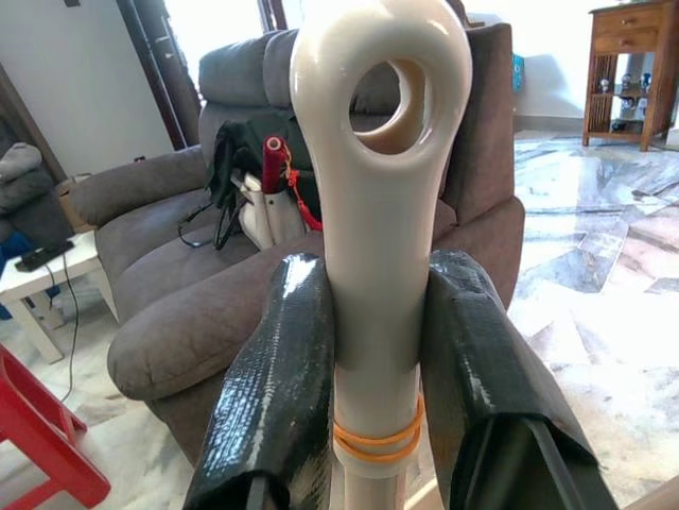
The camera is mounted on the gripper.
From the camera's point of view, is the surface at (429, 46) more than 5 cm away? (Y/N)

Y

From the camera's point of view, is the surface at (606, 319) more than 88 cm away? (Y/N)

Y

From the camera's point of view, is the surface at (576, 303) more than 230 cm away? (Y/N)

N

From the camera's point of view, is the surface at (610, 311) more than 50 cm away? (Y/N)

Y

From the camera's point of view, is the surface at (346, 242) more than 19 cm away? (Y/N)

N

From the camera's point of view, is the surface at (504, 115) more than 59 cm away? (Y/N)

Y

